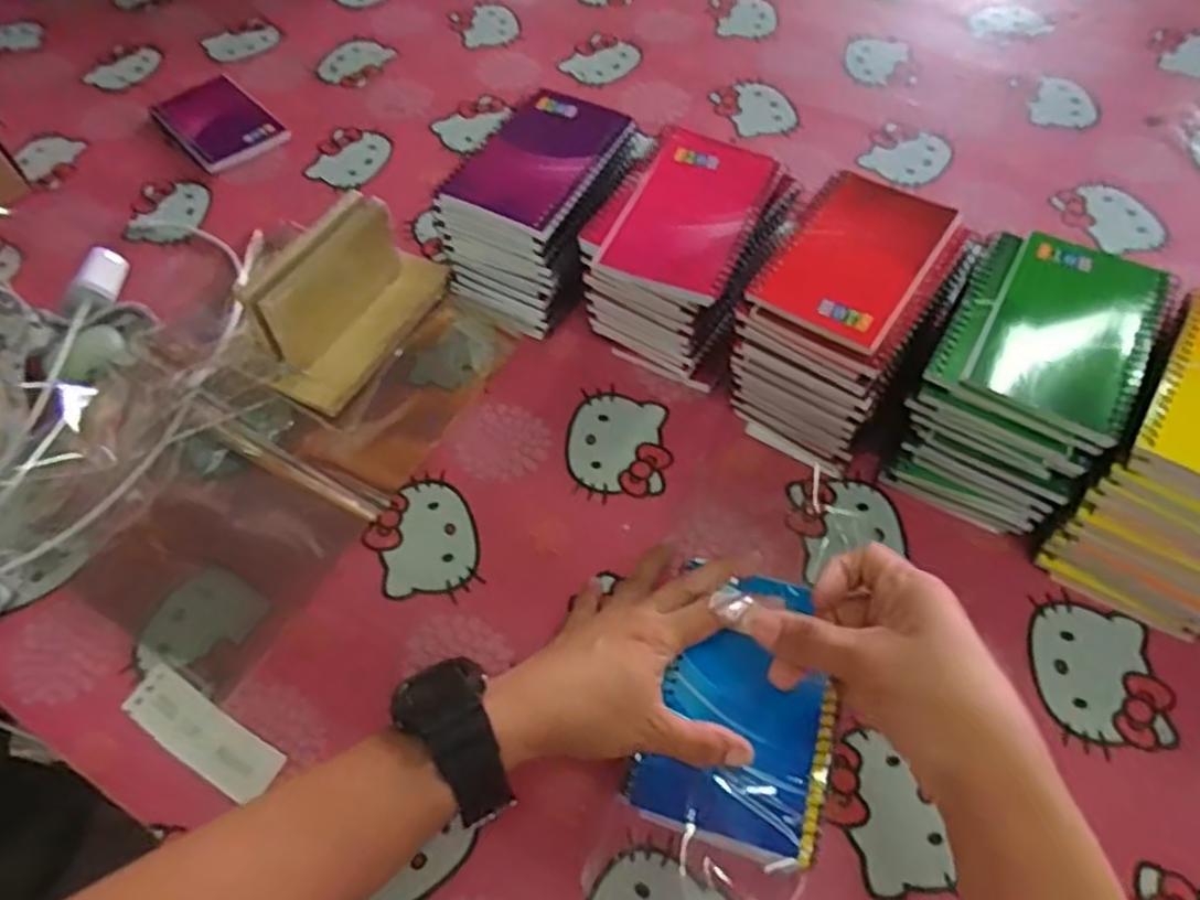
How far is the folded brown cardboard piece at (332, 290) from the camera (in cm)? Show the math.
Edges: (408, 252), (279, 391)
True span: about 13.9 cm
Apparent span = sqrt((408 - 279)^2 + (391 - 252)^2) = 190 px
Focal length: about 760 px
Depth = focal length * true span / apparent span = 760 * 13.9 / 190 = 55.6 cm
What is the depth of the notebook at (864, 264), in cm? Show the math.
Edges: (898, 189), (806, 329)
True span: about 10.3 cm
Apparent span = sqrt((898 - 806)^2 + (329 - 189)^2) = 168 px
Depth = focal length * true span / apparent span = 760 * 10.3 / 168 = 46.6 cm
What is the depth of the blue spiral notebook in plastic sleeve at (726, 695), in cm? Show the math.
Edges: (807, 587), (711, 844)
True span: about 13.9 cm
Apparent span = sqrt((807 - 711)^2 + (844 - 587)^2) = 274 px
Depth = focal length * true span / apparent span = 760 * 13.9 / 274 = 38.6 cm
